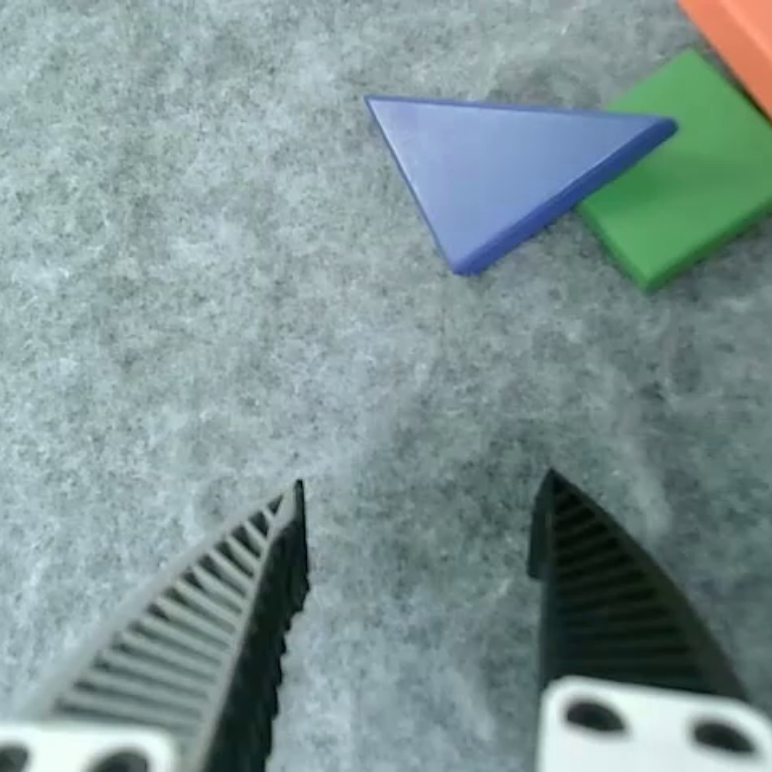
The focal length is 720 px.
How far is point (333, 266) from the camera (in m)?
0.166
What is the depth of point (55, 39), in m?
0.203
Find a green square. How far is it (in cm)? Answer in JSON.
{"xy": [700, 184], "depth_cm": 13.7}
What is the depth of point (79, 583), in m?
0.167
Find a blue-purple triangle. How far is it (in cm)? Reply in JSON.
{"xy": [507, 153], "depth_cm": 14.3}
